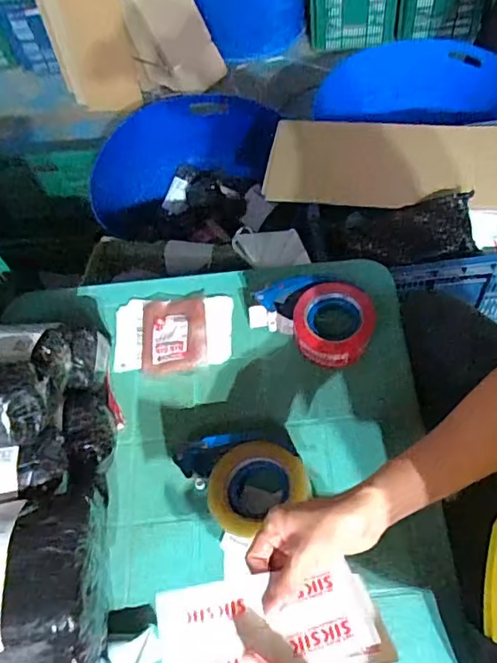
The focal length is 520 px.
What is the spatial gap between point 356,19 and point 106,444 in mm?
2151

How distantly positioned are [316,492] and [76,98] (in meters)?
1.885

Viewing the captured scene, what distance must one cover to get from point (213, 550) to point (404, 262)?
591mm

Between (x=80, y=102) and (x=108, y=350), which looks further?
(x=80, y=102)

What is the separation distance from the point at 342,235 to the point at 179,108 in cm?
73.0

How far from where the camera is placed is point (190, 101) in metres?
1.435

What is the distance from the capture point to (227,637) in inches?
15.89

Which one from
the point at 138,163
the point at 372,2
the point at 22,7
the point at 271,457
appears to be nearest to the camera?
the point at 271,457

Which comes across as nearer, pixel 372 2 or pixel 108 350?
pixel 108 350

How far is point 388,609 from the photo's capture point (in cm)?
55.1

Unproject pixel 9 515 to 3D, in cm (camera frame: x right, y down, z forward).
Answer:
(-22.3, 17.5, 49.7)

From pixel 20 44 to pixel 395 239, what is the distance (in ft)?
5.792

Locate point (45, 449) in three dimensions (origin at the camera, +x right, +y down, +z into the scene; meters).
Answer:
(-0.213, 0.126, 0.563)

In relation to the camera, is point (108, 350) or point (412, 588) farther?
point (108, 350)

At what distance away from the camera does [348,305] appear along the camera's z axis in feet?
2.411

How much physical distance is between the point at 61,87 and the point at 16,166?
0.684 m

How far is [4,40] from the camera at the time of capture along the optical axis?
2023 millimetres

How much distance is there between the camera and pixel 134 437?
71.1 cm

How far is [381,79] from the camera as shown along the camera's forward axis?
1575 millimetres

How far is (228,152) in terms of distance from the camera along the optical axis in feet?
5.248

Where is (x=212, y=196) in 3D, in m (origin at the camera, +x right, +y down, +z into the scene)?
(-0.096, -0.365, 1.479)

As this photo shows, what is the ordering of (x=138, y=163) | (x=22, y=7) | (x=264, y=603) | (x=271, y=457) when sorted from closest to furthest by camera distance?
(x=264, y=603)
(x=271, y=457)
(x=138, y=163)
(x=22, y=7)

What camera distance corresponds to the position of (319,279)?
741 millimetres
